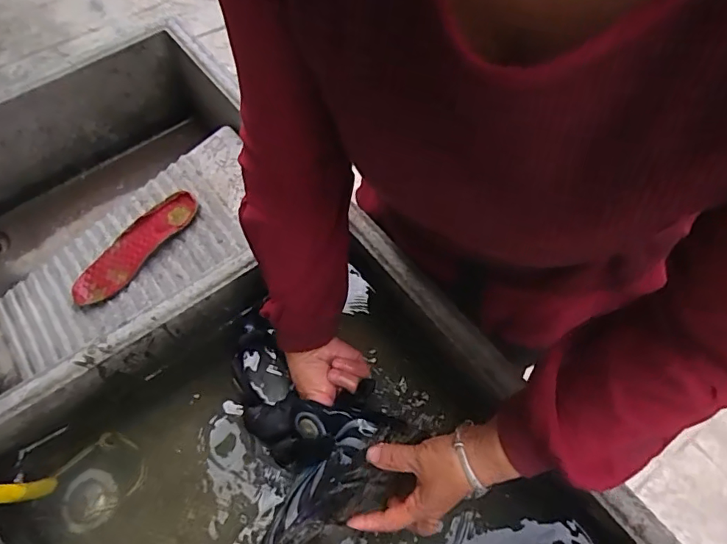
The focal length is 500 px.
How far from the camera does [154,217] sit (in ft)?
2.296

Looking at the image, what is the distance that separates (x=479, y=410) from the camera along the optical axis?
0.533 metres

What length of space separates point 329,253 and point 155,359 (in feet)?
0.853

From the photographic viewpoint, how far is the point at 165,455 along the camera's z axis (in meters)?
0.606

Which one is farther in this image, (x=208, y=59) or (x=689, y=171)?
(x=208, y=59)

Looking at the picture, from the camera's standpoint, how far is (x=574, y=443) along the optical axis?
0.363 meters

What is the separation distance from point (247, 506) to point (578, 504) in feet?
1.113

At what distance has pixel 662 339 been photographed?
33.2cm

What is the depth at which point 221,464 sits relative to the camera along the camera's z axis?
1.790ft

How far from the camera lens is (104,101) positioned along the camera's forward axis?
827mm

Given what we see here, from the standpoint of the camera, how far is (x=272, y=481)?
539mm

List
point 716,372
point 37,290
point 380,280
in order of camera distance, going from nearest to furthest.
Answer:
point 716,372, point 380,280, point 37,290

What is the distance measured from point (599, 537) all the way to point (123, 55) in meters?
0.915

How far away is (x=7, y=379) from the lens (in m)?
0.652

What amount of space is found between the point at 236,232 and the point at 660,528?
56.2cm

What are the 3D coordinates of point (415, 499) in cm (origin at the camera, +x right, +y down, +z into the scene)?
(4.5, 19.9, 43.4)

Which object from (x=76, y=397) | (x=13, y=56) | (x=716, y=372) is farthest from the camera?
(x=13, y=56)

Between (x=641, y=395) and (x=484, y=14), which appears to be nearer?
(x=484, y=14)

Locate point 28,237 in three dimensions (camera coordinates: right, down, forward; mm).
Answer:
(-543, -57, 806)

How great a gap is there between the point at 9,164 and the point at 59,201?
9.2 cm

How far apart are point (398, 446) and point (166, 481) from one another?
1.069 ft

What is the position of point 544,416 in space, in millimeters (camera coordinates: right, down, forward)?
(135, 108, 371)

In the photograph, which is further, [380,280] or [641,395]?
[380,280]
